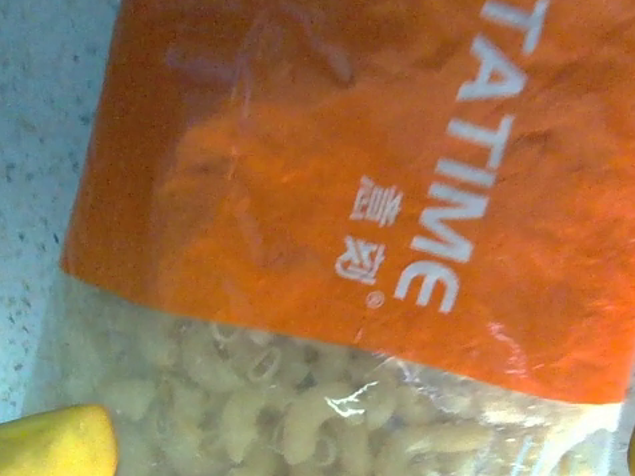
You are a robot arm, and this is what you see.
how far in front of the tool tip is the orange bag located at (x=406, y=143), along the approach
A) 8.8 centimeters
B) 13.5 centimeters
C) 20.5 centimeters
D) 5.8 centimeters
D
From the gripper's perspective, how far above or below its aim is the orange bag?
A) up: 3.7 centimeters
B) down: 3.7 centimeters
A
